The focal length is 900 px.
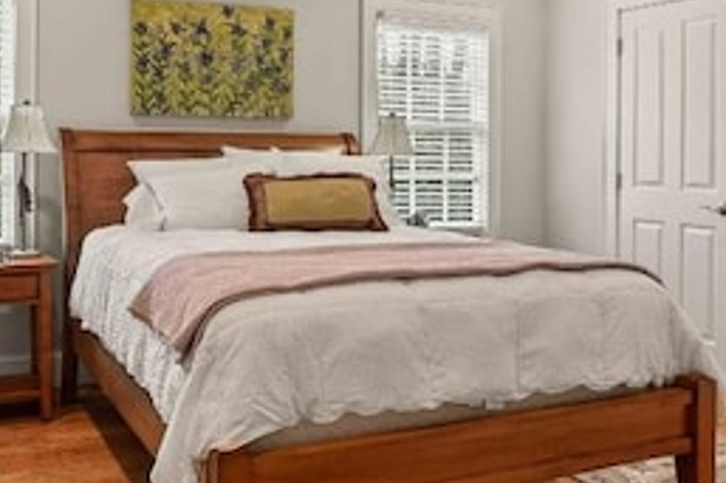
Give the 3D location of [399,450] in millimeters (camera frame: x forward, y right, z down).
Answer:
(2392, 98, 540)

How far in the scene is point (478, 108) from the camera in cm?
554

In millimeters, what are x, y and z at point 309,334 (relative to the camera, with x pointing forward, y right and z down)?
(2278, -132, 229)

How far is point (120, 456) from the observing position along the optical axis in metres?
3.61

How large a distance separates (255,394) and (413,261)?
2.62 feet

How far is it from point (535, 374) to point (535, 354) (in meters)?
0.05

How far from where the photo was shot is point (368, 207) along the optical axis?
4.09m

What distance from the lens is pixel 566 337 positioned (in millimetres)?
2581

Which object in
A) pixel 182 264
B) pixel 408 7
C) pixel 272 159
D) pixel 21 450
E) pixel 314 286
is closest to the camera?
pixel 314 286

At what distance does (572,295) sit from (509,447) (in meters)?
0.47

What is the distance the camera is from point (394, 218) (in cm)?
445

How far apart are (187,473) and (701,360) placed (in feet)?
5.12

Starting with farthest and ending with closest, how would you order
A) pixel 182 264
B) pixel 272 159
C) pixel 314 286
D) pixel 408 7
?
pixel 408 7 → pixel 272 159 → pixel 182 264 → pixel 314 286

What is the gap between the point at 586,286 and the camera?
2.66 m

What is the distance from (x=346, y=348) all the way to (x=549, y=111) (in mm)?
3757

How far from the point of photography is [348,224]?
4.03m

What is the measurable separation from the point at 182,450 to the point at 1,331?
2473 mm

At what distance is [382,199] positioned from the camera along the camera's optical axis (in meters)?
4.41

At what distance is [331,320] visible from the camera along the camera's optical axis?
7.56 ft

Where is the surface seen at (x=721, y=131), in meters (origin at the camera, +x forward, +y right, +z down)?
(4.47, 1.81, -0.56)

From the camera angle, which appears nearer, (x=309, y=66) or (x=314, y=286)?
(x=314, y=286)

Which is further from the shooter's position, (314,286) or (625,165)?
(625,165)

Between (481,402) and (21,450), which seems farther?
(21,450)
